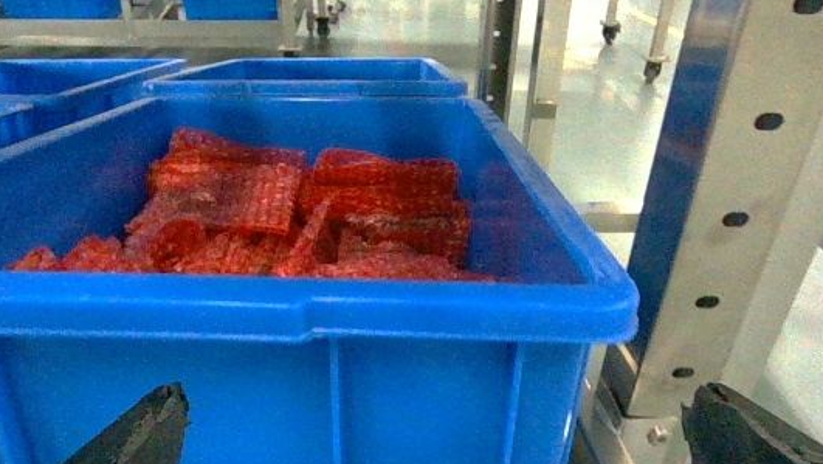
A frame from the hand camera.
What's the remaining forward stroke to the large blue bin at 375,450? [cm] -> 10.1 cm ahead.
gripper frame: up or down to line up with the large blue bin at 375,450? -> Go down.
